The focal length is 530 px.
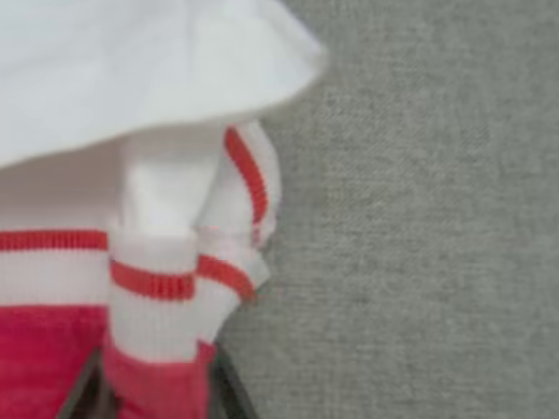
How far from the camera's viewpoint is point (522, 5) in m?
0.154

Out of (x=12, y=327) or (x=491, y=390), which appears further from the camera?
(x=491, y=390)

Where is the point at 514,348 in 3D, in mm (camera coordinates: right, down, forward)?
(43, 26, 108)

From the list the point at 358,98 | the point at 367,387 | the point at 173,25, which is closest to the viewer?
the point at 173,25

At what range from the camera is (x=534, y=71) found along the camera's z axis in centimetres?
14.3

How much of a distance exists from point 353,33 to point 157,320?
9.5cm

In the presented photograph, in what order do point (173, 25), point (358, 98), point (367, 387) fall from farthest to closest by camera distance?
point (358, 98) → point (367, 387) → point (173, 25)

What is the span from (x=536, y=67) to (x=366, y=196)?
0.184ft

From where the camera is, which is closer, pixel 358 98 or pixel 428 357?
pixel 428 357

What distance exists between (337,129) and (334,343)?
4.8 centimetres

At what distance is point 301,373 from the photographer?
0.316 ft

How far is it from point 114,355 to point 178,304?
0.50 inches

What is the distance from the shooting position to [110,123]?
6.8cm

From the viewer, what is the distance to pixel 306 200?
0.374ft

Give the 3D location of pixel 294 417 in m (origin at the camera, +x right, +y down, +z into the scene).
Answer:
(0.003, 0.037, 0.092)

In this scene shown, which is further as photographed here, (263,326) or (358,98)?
(358,98)

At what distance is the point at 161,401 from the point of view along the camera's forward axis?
6.9 cm

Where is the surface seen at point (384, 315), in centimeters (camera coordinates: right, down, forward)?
(1.9, 2.0, 10.5)

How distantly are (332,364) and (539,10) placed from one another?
0.106 m

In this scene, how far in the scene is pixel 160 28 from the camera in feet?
0.245

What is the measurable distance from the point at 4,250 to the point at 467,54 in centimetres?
11.3

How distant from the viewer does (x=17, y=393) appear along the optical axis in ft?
0.261

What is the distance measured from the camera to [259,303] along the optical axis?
101 mm
